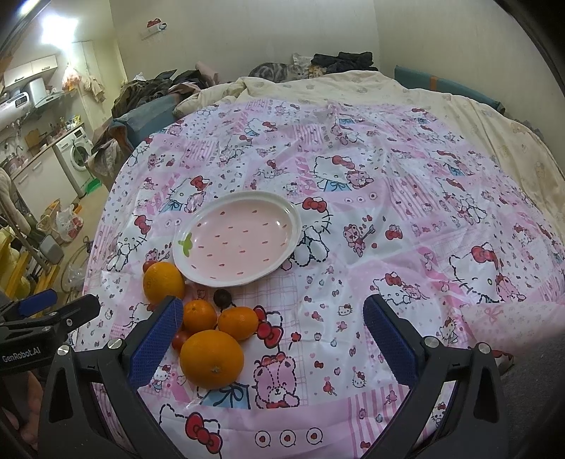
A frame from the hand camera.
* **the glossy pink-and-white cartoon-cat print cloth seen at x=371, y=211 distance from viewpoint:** 320 mm
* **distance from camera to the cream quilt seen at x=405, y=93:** 779 mm
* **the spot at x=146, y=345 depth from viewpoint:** 68 mm
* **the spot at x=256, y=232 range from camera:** 348 mm
